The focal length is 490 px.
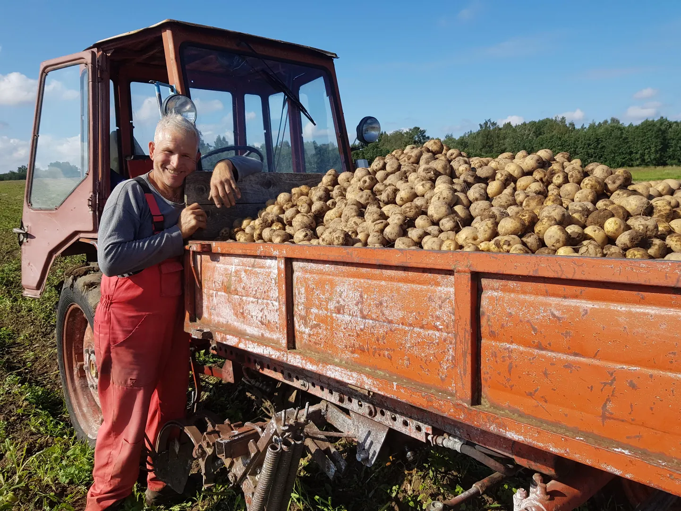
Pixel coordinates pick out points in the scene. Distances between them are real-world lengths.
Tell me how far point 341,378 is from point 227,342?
2.84 feet

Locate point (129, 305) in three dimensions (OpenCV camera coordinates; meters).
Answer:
(-1.24, 0.30, 2.90)

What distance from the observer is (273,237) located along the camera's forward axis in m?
3.01

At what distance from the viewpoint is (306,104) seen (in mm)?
4625

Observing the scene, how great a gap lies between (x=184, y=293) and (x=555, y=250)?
214cm

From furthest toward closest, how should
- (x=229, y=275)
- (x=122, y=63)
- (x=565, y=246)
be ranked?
(x=122, y=63)
(x=229, y=275)
(x=565, y=246)

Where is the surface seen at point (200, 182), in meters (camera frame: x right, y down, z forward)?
(-0.91, -0.48, 3.21)

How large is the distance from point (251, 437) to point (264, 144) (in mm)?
2767

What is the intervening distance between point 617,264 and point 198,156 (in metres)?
3.12

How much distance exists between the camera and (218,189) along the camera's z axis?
10.4 feet

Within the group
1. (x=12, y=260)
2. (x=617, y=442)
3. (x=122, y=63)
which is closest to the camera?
(x=617, y=442)

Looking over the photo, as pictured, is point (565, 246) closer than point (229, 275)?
Yes

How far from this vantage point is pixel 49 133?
438 centimetres

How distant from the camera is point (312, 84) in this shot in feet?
15.3

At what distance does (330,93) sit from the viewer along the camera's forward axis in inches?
186

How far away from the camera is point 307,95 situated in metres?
4.64

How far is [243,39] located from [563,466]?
3.82m

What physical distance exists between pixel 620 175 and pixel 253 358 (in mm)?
2454

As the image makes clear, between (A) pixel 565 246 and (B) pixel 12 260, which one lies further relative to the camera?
(B) pixel 12 260

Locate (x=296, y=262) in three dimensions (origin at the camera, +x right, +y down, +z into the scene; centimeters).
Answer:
(-21, 3, 235)

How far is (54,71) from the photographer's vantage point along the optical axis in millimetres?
4254

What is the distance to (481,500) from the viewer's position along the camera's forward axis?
122 inches

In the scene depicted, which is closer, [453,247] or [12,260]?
[453,247]
